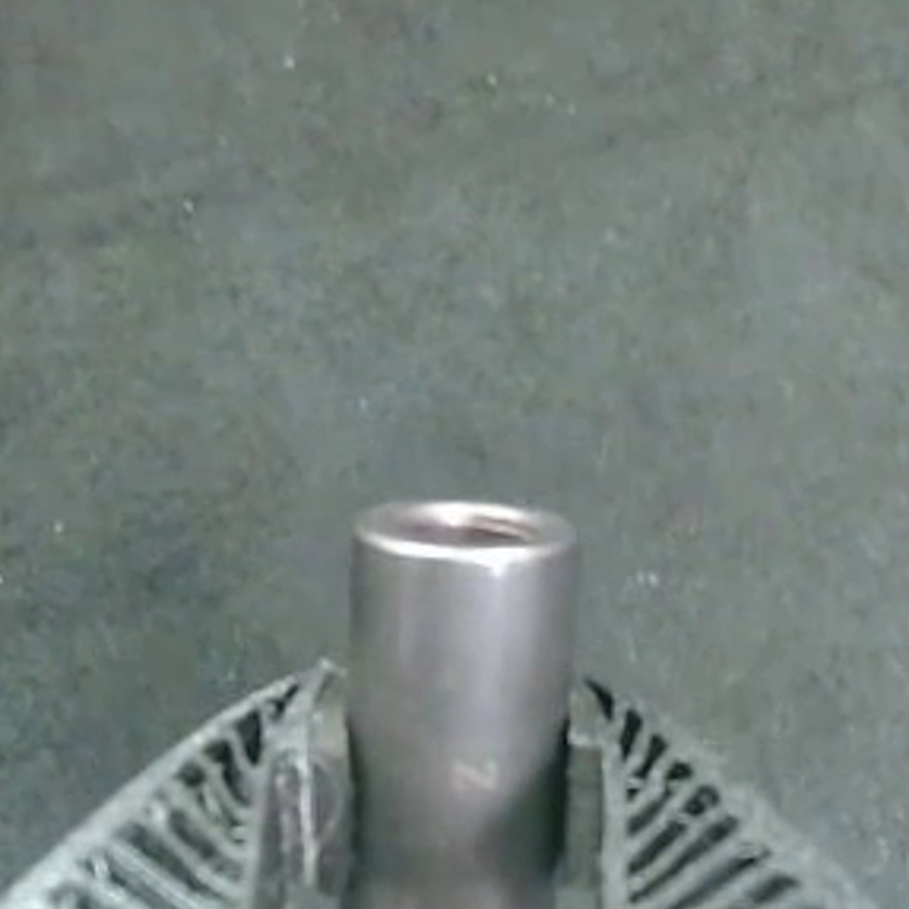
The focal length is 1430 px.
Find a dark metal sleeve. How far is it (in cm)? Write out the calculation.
Pixel: (460, 723)
Edges: (349, 732), (564, 743)
Apparent span = sqrt((564 - 349)^2 + (743 - 732)^2) = 215 px
Actual span: about 1.8 cm
Depth = focal length * actual span / apparent span = 1430 * 1.8 / 215 = 12.0 cm
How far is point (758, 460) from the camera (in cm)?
20.3
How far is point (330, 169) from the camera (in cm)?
22.2
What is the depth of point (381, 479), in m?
0.206
